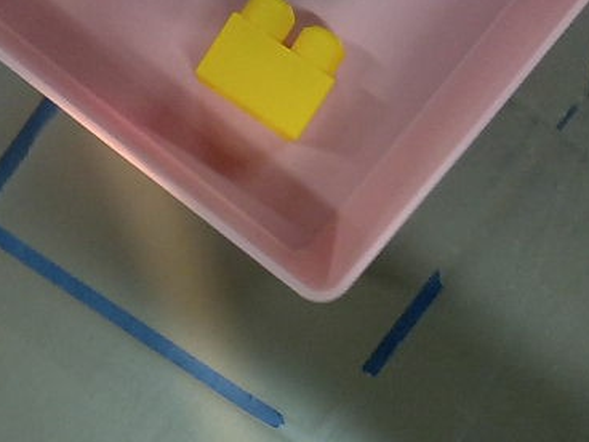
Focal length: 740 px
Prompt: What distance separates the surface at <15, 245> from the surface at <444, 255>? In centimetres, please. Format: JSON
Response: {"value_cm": 25.1}

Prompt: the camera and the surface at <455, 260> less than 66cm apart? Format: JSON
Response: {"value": true}

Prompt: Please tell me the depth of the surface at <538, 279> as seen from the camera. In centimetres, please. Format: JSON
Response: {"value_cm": 45.2}

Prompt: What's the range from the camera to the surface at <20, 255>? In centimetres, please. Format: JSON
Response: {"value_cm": 42.1}

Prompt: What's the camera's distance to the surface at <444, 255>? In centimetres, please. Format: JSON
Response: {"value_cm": 44.5}

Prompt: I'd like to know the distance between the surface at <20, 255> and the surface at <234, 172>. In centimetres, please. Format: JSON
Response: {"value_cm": 13.2}

